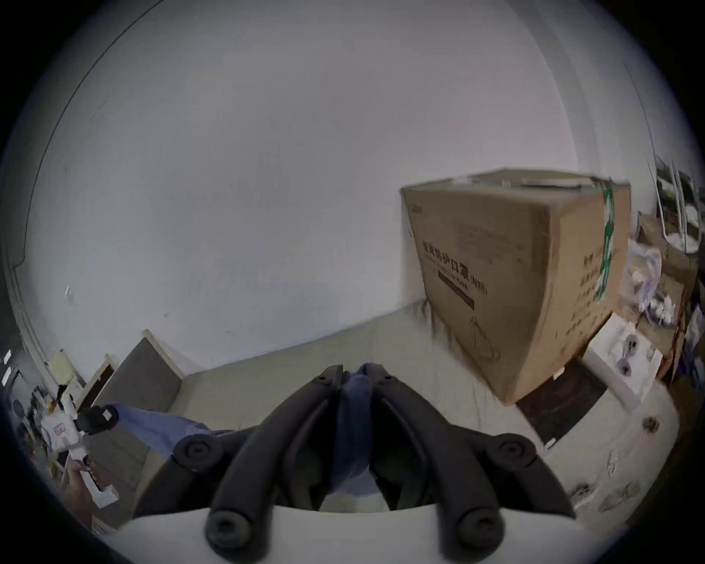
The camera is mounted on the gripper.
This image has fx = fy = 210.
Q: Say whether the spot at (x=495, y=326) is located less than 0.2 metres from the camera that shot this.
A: nope
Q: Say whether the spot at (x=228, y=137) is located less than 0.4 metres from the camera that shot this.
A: nope
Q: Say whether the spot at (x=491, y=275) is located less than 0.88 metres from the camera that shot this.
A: yep
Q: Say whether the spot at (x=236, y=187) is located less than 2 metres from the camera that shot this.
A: yep
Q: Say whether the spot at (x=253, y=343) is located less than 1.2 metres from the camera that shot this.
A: yep
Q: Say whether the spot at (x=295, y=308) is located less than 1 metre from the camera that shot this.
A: yep
